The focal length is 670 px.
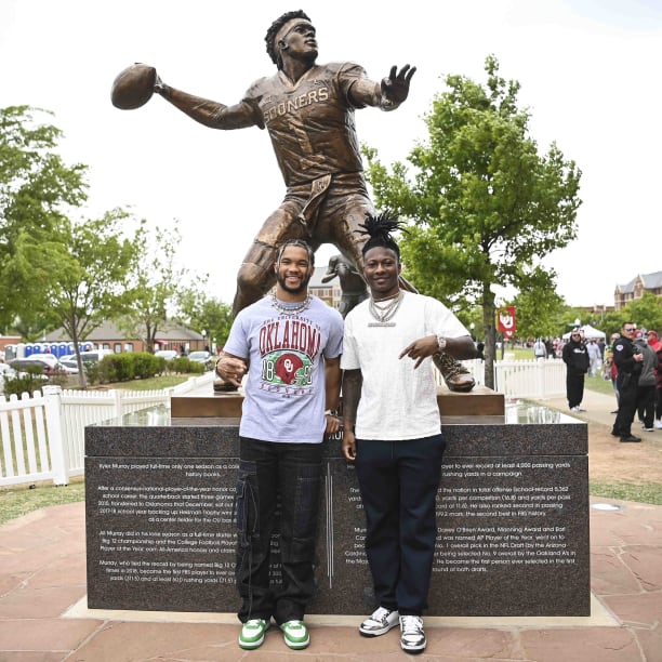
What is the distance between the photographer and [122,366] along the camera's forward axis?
84.2 feet

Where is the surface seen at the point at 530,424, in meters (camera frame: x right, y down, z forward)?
(1.02, 0.48, 3.43)

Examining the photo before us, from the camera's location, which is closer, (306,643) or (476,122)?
(306,643)

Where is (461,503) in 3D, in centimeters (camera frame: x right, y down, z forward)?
(68, 90, 348)

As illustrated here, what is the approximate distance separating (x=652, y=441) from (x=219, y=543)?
822 cm

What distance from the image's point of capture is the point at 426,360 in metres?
3.21

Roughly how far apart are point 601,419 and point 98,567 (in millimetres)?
10933

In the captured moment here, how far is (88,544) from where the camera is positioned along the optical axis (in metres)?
3.65

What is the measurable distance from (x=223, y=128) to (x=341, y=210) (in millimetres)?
1044

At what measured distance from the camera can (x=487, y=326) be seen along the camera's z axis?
604 inches

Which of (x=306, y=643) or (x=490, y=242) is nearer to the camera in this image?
(x=306, y=643)

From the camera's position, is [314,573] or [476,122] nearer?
[314,573]

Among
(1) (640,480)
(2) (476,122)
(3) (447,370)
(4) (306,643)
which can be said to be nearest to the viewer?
(4) (306,643)

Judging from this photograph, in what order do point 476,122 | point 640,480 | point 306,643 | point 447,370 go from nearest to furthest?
point 306,643 < point 447,370 < point 640,480 < point 476,122

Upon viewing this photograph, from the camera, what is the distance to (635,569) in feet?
13.8

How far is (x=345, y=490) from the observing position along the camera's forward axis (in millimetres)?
3547

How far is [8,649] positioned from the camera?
3201 millimetres

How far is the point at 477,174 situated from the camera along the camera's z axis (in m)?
14.4

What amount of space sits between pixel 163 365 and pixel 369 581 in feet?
86.4

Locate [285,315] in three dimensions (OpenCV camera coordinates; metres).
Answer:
(-0.22, -0.07, 3.20)

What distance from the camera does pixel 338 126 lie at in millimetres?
4164

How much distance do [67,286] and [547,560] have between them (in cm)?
2295

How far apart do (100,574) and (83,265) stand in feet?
73.8
